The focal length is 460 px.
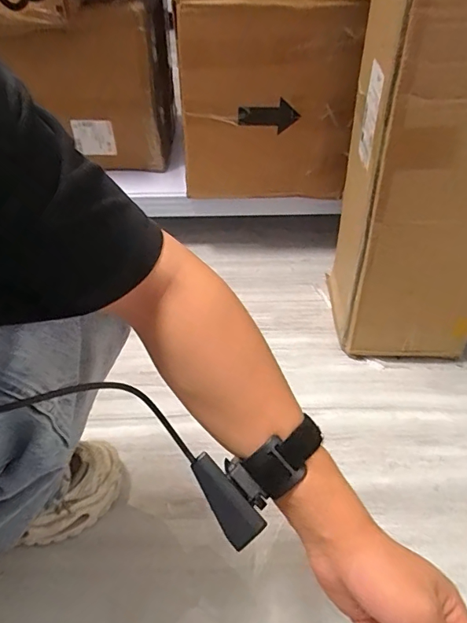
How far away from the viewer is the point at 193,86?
2.452 feet

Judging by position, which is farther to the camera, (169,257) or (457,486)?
(457,486)

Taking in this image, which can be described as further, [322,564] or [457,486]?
[457,486]

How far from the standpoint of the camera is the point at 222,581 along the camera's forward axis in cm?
57.5

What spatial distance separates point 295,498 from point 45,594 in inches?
16.59

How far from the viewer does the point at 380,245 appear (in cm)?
65.2

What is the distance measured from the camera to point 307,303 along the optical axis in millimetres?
908

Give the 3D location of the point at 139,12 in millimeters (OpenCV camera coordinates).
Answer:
(-159, -507, 757)

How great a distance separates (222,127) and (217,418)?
60.4 centimetres

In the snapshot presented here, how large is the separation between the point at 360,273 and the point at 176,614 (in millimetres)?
509

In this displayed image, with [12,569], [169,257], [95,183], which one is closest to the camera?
[95,183]

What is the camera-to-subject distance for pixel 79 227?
0.294 metres

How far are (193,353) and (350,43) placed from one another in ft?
1.926

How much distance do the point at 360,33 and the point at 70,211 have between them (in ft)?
1.916

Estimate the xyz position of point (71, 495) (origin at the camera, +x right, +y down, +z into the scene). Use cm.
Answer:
(-20.0, 22.7, 57.1)

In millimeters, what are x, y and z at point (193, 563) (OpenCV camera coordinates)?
(-51, 318, 587)

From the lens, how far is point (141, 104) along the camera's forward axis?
2.865 feet

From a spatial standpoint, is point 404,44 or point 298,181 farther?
point 298,181

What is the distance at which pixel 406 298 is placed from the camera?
717 millimetres

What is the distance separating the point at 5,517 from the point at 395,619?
12.94 inches

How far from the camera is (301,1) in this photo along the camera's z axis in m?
0.663

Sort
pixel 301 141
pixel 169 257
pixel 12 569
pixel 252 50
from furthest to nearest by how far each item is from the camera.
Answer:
pixel 301 141
pixel 252 50
pixel 12 569
pixel 169 257

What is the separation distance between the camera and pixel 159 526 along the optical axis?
61.7 centimetres
